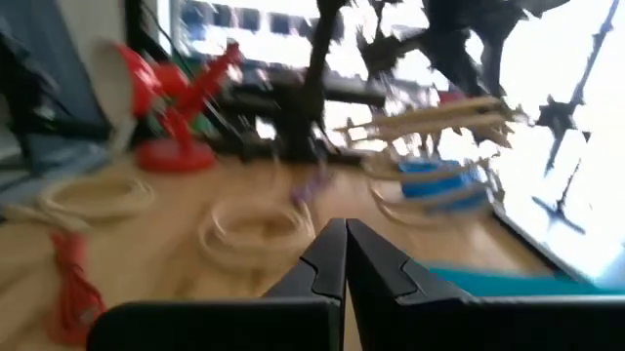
How distant is pixel (24, 328) from pixel (113, 207) (centimetres)? A rough figure will do. 19 centimeters
How distant is pixel (91, 158) from pixel (126, 174) (centimetres)? A rough figure will do. 12 centimeters
How distant is pixel (150, 126) from pixel (484, 218) (centimetres)? A rough figure will do. 72 centimeters
Is pixel (150, 126) nearer than 38 centimeters to the camera or not? No
depth from camera for pixel (196, 209)
(Unit: centimetres) A rough figure will do. 48 centimeters
Can you tell how far pixel (91, 158) is from the camera (centimetres)? A rough figure will do. 61 centimeters
Where along the depth axis is pixel (24, 328), counting from the camera (centimetres)? A rough figure will do. 26 centimeters
